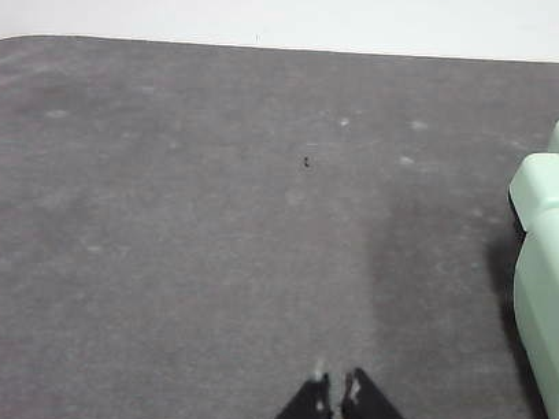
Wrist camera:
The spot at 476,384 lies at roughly 27.1 cm from the camera.
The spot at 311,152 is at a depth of 47.4 cm.
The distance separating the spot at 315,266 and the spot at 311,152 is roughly 14.6 cm.
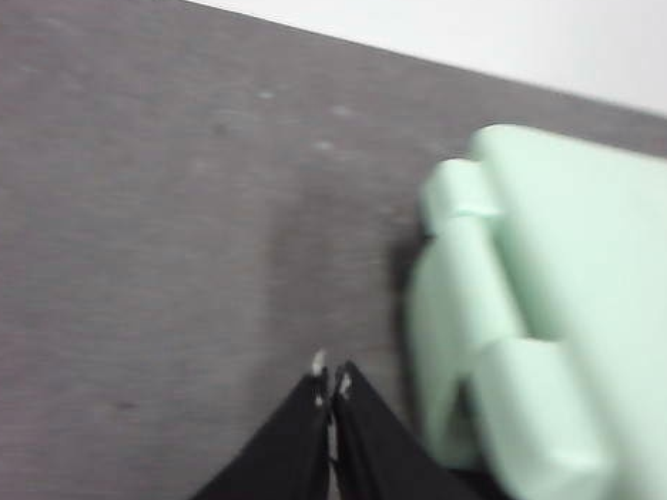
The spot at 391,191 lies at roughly 43.9 cm from the camera.
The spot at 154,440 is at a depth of 24.0 cm.
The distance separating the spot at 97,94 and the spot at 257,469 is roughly 41.2 cm.
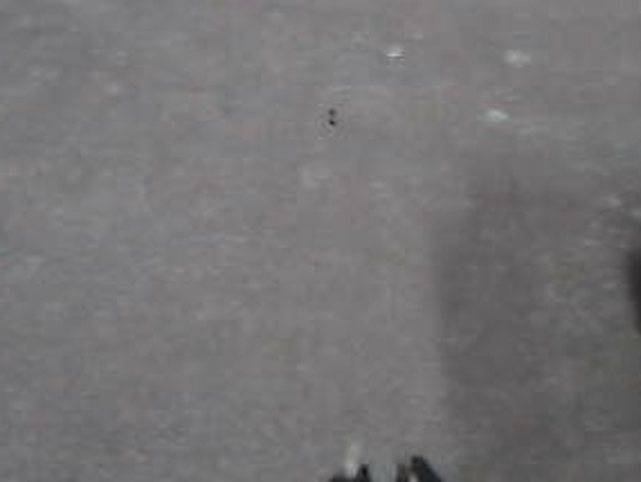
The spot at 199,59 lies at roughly 51.0 cm from the camera.
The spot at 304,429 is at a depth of 29.3 cm.
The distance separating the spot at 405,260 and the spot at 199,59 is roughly 19.5 cm.
